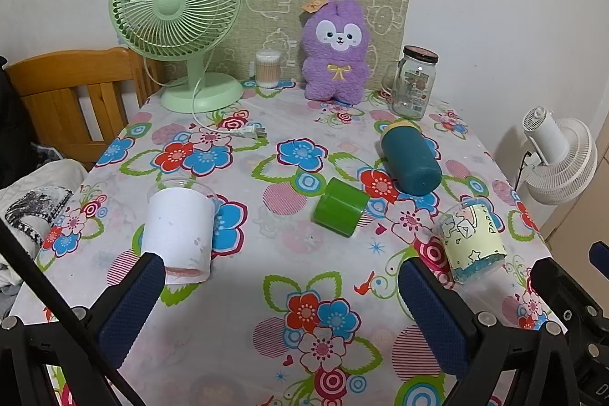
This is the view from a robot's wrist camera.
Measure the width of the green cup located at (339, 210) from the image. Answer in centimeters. approx. 4.5 cm
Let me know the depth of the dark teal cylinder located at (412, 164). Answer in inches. approx. 13.1 in
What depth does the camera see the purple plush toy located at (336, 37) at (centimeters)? approx. 49.2 cm
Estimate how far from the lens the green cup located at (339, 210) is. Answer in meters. approx. 0.278 m
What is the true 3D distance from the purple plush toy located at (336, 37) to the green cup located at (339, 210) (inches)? approx. 14.8 in
